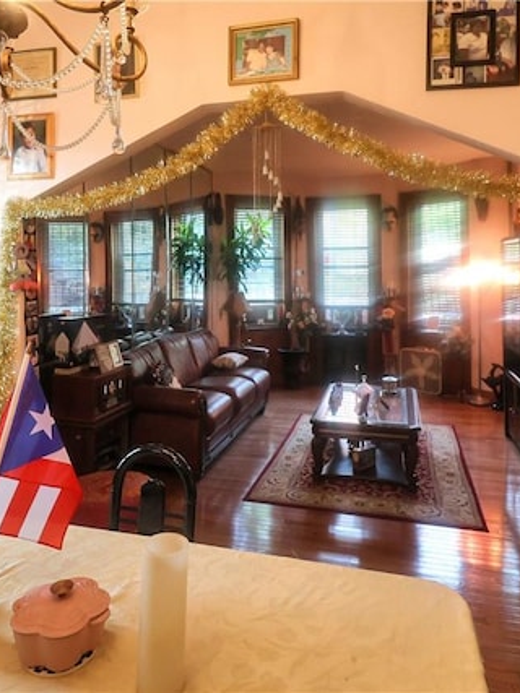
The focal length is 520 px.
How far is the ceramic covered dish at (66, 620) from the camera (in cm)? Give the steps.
Edge pixels: (10, 617), (109, 617)
Actual size ≈ 19.5 cm
Size in the image = 109 − 10 = 99 px
Depth = focal length × actual size ÷ size in the image = 520 × 19.5 ÷ 99 = 102.4 cm
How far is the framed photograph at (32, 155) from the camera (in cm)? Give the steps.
Edge pixels: (31, 114), (31, 179)
Actual size ≈ 33.6 cm
Size in the image = 179 − 114 = 65 px
Depth = focal length × actual size ÷ size in the image = 520 × 33.6 ÷ 65 = 268.8 cm
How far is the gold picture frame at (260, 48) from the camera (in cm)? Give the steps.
Edge pixels: (228, 53), (299, 53)
Actual size ≈ 31.8 cm
Size in the image = 299 − 228 = 71 px
Depth = focal length × actual size ÷ size in the image = 520 × 31.8 ÷ 71 = 232.9 cm
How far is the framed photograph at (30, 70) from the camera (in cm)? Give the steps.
Edge pixels: (32, 48), (32, 99)
Actual size ≈ 25.7 cm
Size in the image = 99 − 48 = 51 px
Depth = focal length × actual size ÷ size in the image = 520 × 25.7 ÷ 51 = 262.0 cm
